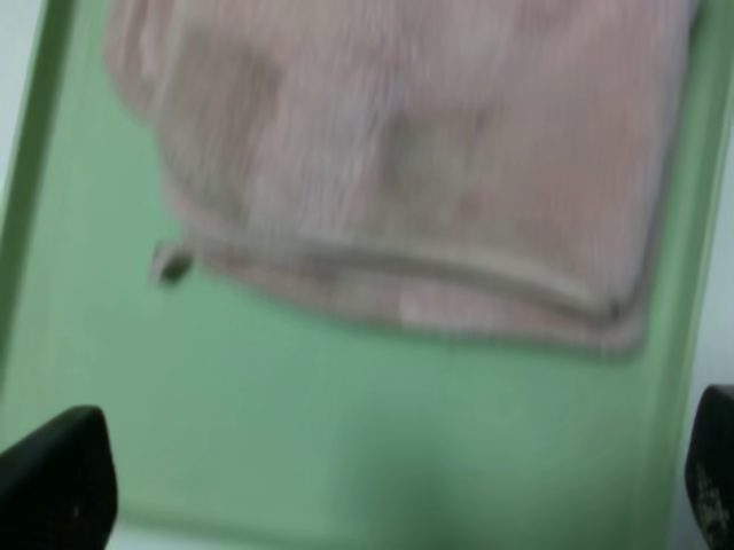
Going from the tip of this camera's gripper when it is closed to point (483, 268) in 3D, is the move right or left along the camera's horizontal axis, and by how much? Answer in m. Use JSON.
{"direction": "right", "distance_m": 0.040}

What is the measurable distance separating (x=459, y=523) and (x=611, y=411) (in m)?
0.072

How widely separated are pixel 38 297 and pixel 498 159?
189 millimetres

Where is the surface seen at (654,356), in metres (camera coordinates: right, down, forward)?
(0.108, 0.030, 0.268)

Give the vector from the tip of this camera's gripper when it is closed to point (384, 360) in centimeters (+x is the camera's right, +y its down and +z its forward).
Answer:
(0.1, 0.2, 14.8)

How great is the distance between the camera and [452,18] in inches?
10.87

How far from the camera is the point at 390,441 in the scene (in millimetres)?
270

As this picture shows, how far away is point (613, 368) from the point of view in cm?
26.9

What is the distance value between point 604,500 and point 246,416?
5.55 inches

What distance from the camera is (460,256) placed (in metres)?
0.272

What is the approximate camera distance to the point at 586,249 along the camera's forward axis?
27.1cm

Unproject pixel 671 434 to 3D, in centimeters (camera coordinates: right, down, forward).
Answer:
(4.4, 2.3, 10.4)

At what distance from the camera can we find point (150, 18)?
0.279m

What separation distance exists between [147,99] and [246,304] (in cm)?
9.0

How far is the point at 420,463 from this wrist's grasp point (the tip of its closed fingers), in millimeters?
153

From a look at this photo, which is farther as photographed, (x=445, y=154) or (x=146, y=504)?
(x=445, y=154)

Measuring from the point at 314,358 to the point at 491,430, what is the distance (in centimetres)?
7.4

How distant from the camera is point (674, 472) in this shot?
3.96 inches

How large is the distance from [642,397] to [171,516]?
206mm

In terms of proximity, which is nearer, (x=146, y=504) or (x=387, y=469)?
(x=146, y=504)

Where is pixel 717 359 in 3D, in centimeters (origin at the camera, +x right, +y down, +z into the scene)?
(13.3, 3.1, 27.1)

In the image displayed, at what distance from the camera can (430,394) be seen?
27.1 centimetres

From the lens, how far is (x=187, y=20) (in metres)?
0.279

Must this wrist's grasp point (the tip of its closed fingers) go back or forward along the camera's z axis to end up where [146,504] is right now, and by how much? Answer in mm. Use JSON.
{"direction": "back", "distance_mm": 21}

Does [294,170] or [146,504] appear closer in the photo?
[146,504]
